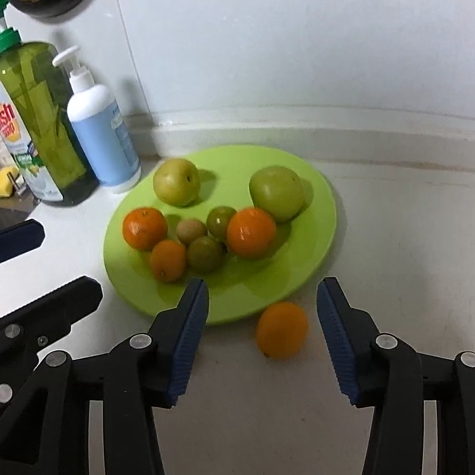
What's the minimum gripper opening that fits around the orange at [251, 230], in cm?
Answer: 3.7 centimetres.
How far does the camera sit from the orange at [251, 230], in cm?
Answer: 22.2 centimetres.
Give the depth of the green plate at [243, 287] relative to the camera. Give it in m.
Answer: 0.216 metres.
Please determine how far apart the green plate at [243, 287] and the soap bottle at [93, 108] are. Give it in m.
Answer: 0.239 metres.
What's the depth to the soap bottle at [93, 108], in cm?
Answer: 27.0 centimetres.
